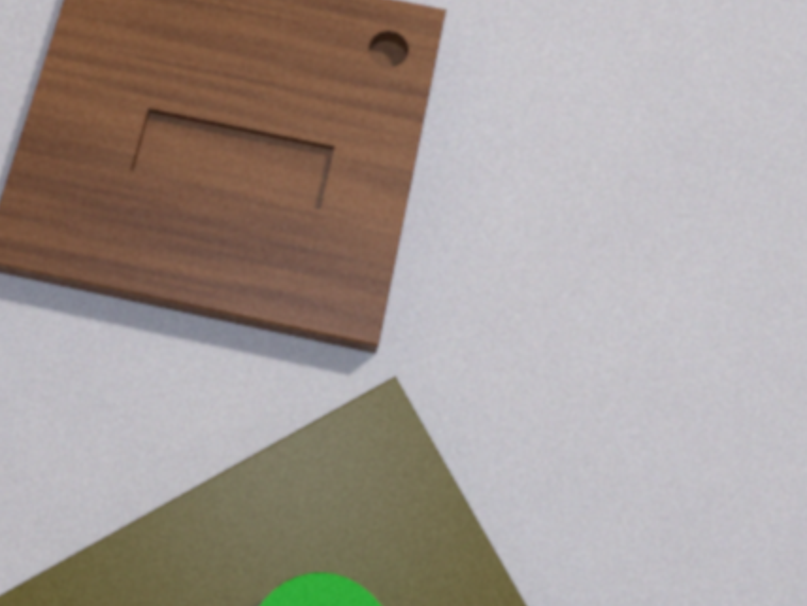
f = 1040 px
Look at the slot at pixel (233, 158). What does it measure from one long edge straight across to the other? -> 0.017 metres
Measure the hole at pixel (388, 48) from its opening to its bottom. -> 0.006 metres
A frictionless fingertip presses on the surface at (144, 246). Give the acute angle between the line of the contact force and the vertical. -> 0°
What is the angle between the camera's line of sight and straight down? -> 14°
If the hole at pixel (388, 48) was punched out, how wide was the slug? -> 0.010 metres
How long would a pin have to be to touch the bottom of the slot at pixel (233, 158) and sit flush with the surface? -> 0.003 metres
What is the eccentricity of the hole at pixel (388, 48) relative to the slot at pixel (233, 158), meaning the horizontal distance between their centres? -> 0.048 metres
